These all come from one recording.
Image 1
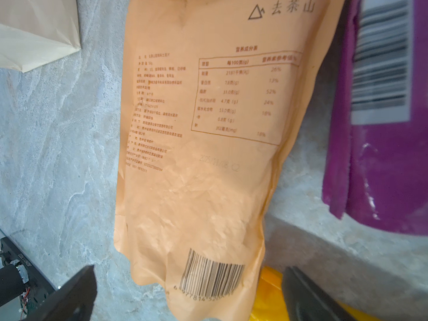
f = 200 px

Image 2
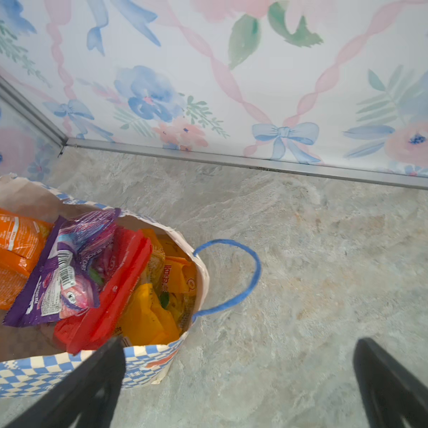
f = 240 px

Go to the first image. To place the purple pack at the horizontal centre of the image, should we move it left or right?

Left.

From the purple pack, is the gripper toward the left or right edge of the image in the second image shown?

Right.

